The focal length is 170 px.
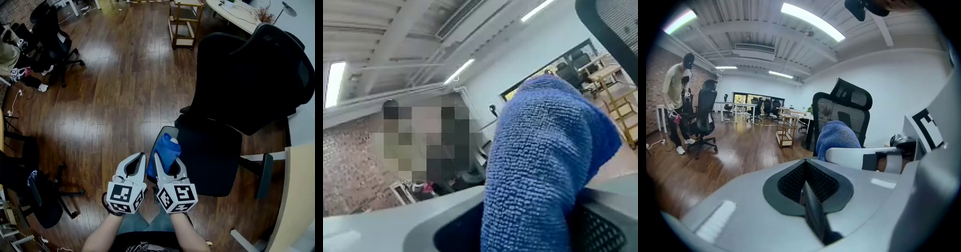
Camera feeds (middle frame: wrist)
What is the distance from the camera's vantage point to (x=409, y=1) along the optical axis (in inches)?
84.03

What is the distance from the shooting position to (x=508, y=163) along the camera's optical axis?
0.237 ft

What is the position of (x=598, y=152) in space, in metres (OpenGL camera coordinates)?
(0.064, -0.017, -0.080)

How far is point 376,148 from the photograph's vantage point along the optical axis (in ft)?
12.414

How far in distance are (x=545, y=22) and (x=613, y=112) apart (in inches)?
137.86

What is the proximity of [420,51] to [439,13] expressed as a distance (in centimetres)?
109.2

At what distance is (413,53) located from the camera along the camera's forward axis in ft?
11.830

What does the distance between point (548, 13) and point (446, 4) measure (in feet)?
8.987

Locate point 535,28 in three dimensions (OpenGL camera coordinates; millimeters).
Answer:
(1403, 2653, -3958)

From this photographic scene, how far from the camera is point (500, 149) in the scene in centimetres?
7.9

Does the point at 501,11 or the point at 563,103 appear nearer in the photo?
the point at 563,103

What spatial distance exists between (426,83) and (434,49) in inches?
52.26

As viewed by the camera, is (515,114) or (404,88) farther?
(404,88)

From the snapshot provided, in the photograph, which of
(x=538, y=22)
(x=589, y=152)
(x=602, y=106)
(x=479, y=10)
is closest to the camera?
(x=589, y=152)

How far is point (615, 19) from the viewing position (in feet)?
0.699

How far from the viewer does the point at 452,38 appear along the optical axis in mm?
3272

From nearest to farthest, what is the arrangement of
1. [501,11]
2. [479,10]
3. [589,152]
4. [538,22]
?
1. [589,152]
2. [479,10]
3. [501,11]
4. [538,22]

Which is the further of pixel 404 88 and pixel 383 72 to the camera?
pixel 404 88

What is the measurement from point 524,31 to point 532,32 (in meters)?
0.259

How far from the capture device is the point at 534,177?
6.5cm

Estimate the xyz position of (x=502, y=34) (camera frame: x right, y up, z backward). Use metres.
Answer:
(0.524, 2.610, -4.412)

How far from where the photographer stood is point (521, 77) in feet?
15.589

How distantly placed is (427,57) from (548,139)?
4561 millimetres
